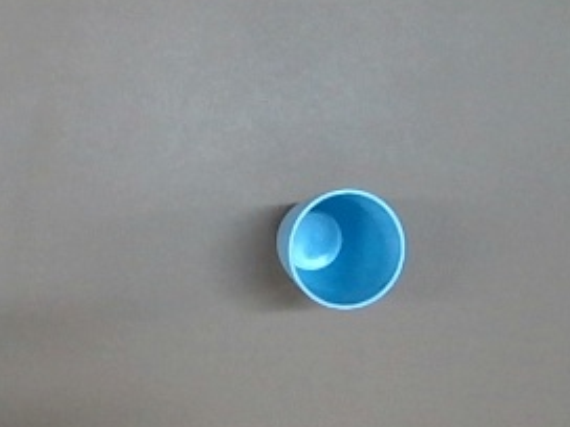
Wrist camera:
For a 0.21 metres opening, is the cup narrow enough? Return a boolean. True
